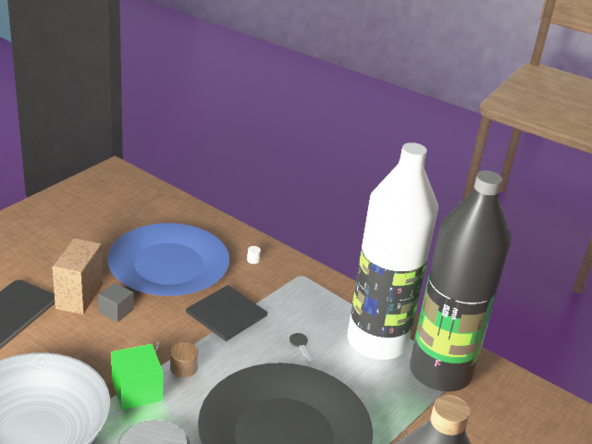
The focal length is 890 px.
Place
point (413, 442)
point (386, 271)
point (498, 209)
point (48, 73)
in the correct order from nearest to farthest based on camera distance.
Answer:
point (413, 442) → point (498, 209) → point (386, 271) → point (48, 73)

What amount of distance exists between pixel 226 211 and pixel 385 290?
1609 millimetres

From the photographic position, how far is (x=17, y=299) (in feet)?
4.127

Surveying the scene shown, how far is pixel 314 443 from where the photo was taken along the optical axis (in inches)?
42.98

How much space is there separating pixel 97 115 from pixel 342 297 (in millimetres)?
1205

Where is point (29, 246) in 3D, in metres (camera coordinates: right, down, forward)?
(-0.412, 0.038, 1.374)

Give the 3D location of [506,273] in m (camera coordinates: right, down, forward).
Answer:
(0.616, 0.150, 2.605)

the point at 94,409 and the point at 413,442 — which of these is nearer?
the point at 413,442

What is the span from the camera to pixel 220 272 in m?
1.342

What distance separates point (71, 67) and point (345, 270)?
0.931m

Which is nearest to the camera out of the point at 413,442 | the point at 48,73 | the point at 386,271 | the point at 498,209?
the point at 413,442

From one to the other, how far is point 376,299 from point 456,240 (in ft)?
0.526

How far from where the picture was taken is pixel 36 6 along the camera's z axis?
228.6 cm

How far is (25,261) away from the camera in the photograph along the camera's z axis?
1.343 meters

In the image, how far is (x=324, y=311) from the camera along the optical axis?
130.7 centimetres

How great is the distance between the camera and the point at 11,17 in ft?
7.777

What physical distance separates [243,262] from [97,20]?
1.032 meters

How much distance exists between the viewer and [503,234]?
1.071 metres

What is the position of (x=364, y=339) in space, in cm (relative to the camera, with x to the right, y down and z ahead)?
(9.5, 16.2, 122.3)

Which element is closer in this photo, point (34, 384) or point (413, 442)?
point (413, 442)

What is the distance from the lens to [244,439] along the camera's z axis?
1.086m

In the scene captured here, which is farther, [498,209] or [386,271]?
[386,271]

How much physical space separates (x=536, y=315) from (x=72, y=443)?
168.0 cm
